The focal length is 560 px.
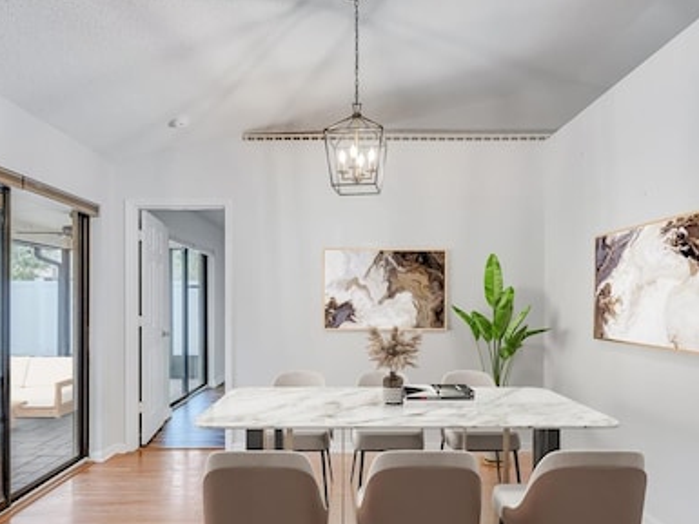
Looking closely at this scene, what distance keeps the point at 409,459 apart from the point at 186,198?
369 centimetres

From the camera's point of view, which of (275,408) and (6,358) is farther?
(6,358)

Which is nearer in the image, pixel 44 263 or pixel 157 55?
pixel 157 55

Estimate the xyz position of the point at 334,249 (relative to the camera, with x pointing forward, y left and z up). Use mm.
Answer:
(4979, 128, 101)

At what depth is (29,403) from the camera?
408cm

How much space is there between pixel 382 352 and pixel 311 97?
2.45 metres

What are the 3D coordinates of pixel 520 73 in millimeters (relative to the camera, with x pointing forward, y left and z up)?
(4520, -1328, 1457)

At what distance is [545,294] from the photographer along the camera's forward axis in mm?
4862

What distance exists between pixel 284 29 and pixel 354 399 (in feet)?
7.34

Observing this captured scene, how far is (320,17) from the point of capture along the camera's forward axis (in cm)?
345

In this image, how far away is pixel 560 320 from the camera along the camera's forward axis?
456 centimetres

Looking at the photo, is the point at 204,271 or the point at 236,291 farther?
the point at 204,271

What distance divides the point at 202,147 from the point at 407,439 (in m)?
3.12

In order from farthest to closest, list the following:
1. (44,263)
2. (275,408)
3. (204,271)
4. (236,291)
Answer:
(204,271) → (236,291) → (44,263) → (275,408)

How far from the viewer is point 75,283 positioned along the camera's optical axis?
4.56m

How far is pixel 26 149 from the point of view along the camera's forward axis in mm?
3695

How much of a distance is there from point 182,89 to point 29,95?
947mm

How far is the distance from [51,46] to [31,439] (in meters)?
2.84

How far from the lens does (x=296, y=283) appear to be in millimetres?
4980

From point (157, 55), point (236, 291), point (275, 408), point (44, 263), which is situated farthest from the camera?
point (236, 291)

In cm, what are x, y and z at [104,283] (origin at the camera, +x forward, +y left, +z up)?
(472, 204, -19)

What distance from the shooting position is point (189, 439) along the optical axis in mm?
5160

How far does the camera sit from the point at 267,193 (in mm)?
5019
